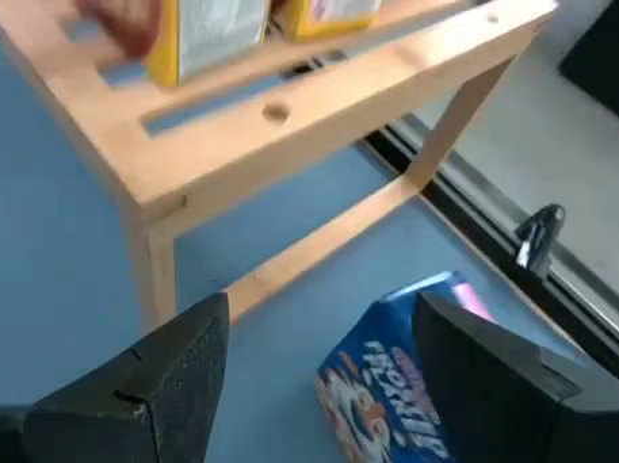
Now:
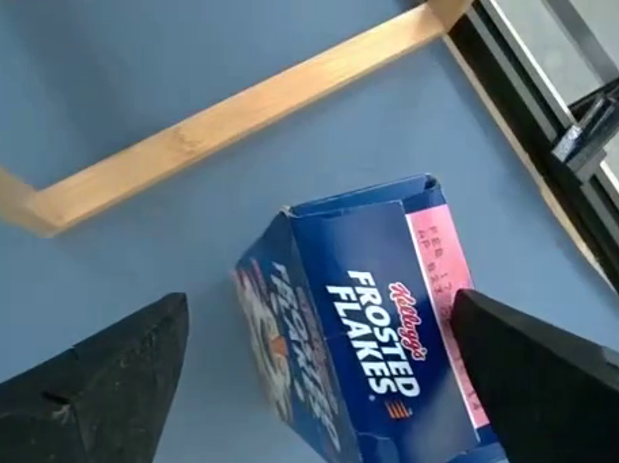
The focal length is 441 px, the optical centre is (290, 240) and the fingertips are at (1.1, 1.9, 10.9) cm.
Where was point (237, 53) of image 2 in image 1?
[280, 220]
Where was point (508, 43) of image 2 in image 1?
[464, 196]
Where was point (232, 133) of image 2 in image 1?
[296, 271]
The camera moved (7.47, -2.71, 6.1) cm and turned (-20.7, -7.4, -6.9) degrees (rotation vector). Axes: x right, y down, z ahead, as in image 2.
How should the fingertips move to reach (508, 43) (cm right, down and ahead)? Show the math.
Same point in image 1: (464, 196)
Lens distortion: small
Without the rotation = (464, 196) rotated by (20.7, 7.4, 6.9) degrees = (573, 42)
Shift in x = 573 - 508 = 65 px
Pixels from centre = 573 - 290 = 283 px
Depth = (focal length × move right - pixels from centre × move ahead) / shift = (441 × 7.47 - 283 × 6.1) / 65 = (3294.27 - 1726.3) / 65 = 1567.97 / 65 = 24.1 cm
Right of the camera ≈ 12.1 cm
Down from the camera ≈ -10.8 cm
Offset = (right, down, depth) - fingertips = (12.1, -10.8, 24.1) - (1.1, 1.9, 10.9) = (11.0, -12.7, 13.2) cm
Is that point where the fingertips would close? no
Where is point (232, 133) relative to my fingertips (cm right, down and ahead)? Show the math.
Same point in image 1: (296, 271)
Lens distortion: small
Without the rotation = (296, 271) rotated by (20.7, 7.4, 6.9) degrees = (361, 112)
Shift in x = 361 - 232 = 129 px
Pixels from centre = 361 - 290 = 71 px
Depth = (focal length × move right - pixels from centre × move ahead) / shift = (441 × 7.47 - 71 × 6.1) / 129 = (3294.27 - 433.1) / 129 = 2861.17 / 129 = 22.2 cm
Right of the camera = (x - centre x) × depth / focal length = (232 - 290) × 22.2 / 441 = -2.9 cm
Down from the camera = (y - centre y) × depth / focal length = (133 - 240) × 22.2 / 441 = -5.4 cm
Offset = (right, down, depth) - fingertips = (-2.9, -5.4, 22.2) - (1.1, 1.9, 10.9) = (-4.0, -7.3, 11.3) cm
Is that point where the fingertips would close? no
